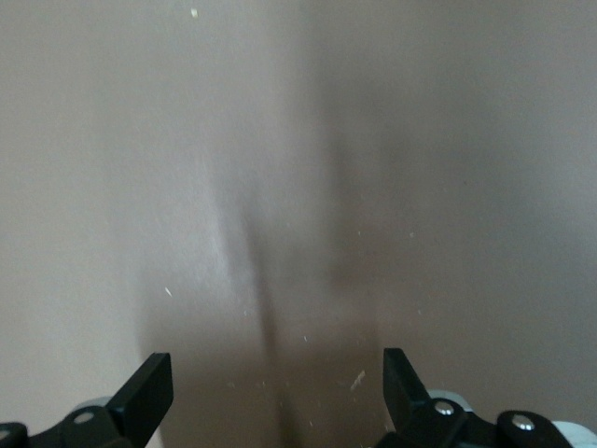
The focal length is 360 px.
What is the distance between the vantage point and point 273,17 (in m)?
0.237

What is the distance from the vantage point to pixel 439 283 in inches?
10.03

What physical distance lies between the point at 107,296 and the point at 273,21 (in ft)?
0.728

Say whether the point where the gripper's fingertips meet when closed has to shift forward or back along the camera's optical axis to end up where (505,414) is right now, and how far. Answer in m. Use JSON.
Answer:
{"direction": "back", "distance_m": 0.059}

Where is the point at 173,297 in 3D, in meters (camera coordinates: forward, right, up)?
(0.257, -0.091, -0.049)

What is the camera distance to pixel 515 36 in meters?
0.237

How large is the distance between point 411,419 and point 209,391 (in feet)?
0.643

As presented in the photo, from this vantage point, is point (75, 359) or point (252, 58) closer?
point (252, 58)

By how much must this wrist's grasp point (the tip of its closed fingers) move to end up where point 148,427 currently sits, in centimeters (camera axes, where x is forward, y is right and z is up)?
(-3.5, -4.5, -0.9)

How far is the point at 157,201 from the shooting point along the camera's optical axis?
250mm

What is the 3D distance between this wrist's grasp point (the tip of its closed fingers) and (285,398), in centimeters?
11.8

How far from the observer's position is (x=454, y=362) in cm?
26.0

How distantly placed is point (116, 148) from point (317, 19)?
16.1 cm

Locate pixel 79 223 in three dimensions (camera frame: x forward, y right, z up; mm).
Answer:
(251, -155, 3)

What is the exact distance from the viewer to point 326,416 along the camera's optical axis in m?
0.265

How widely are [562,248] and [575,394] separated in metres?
0.108

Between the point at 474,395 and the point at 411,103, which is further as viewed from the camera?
the point at 474,395

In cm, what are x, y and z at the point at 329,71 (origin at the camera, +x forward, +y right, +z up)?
(24.0, 1.9, 10.4)

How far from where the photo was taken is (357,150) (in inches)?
9.67

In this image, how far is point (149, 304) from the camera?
0.257 metres

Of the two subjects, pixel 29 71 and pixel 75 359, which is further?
pixel 75 359

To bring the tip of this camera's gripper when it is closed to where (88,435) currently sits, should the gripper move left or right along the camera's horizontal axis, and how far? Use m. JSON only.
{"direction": "left", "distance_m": 0.048}

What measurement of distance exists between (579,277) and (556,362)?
0.209 ft

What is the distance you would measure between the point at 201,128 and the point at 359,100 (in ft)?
0.356

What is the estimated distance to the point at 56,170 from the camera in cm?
24.8
